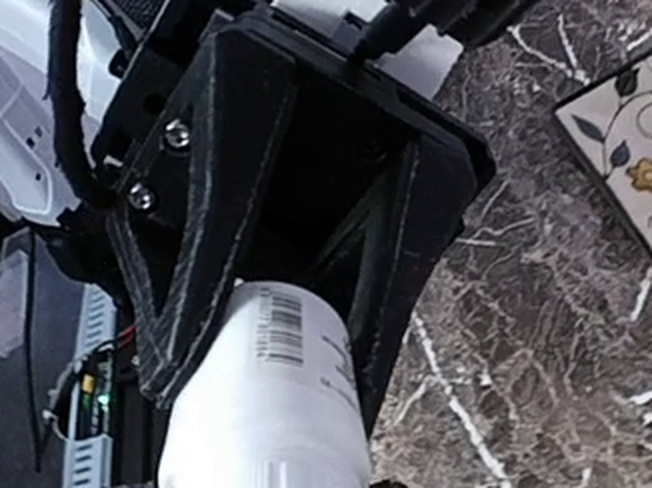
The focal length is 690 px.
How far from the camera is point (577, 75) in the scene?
1.803 feet

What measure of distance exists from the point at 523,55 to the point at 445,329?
27.8 cm

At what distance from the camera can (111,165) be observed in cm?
19.2

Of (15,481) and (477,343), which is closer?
(477,343)

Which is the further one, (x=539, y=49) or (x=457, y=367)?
(x=539, y=49)

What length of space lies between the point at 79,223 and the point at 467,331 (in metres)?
0.29

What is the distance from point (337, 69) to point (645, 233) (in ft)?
1.07

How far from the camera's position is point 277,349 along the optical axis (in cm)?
11.1

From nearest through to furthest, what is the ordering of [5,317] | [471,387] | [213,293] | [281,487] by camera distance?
[281,487] < [213,293] < [471,387] < [5,317]

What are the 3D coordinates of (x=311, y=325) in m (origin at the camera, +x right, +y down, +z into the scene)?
(-0.003, 0.014, 0.121)

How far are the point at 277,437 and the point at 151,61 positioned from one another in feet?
0.36

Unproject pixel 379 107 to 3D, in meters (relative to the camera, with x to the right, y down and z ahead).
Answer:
(0.013, -0.033, 0.163)

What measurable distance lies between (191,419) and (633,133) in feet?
1.52

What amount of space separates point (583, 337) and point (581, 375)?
0.03 meters

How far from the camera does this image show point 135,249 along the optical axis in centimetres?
15.4

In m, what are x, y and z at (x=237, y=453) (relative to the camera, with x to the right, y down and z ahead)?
(-0.012, 0.029, 0.090)

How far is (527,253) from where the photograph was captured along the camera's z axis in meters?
0.47

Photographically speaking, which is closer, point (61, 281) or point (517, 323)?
point (517, 323)

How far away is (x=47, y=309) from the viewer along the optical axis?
2.217ft

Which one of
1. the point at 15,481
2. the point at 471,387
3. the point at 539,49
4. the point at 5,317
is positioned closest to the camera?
the point at 471,387

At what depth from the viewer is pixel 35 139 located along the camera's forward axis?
1.462 ft

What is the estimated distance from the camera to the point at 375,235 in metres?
0.15

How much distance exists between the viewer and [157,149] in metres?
0.16
